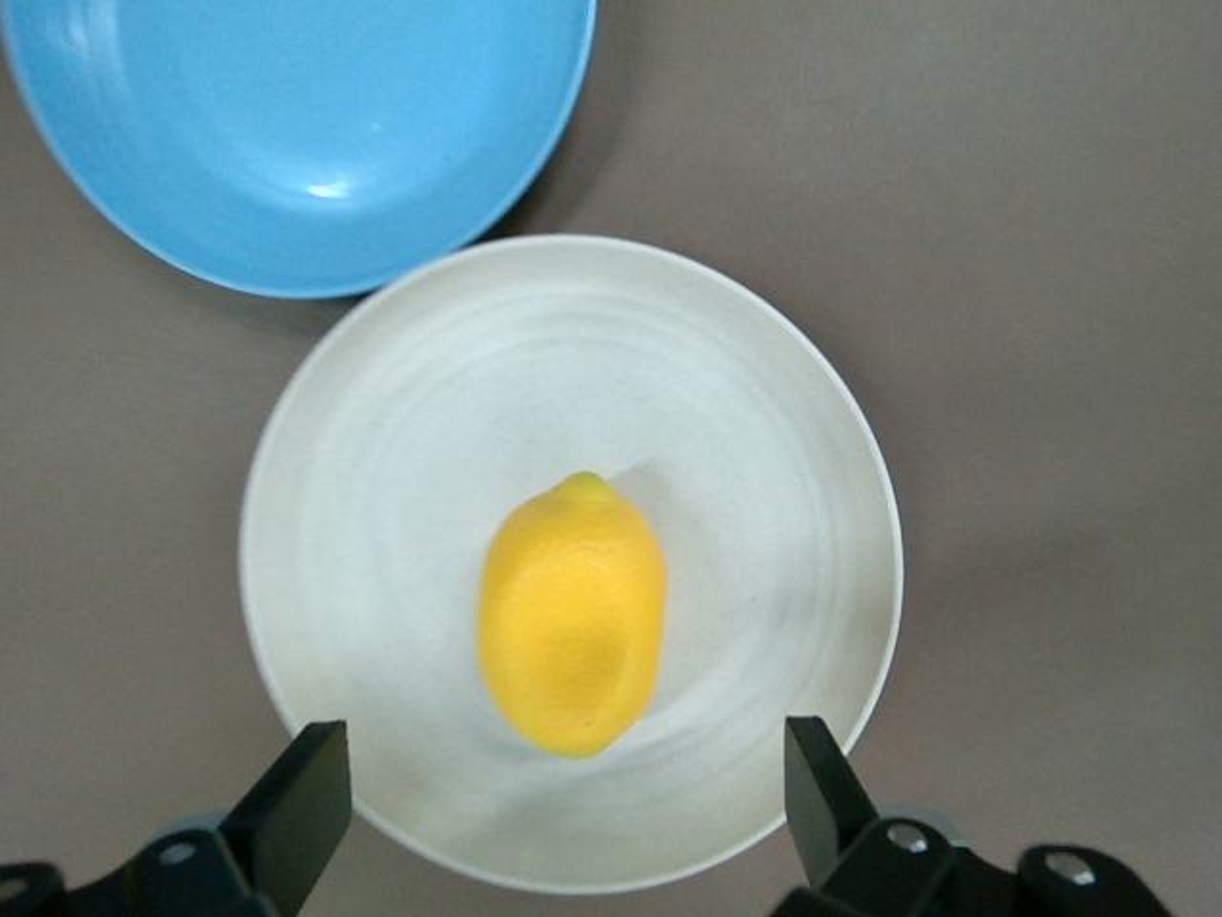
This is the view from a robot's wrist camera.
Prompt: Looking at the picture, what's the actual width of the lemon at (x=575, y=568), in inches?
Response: 2.1 in

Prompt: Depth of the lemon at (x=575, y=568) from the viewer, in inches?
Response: 8.5 in

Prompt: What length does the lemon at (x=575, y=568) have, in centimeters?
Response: 8.5 cm

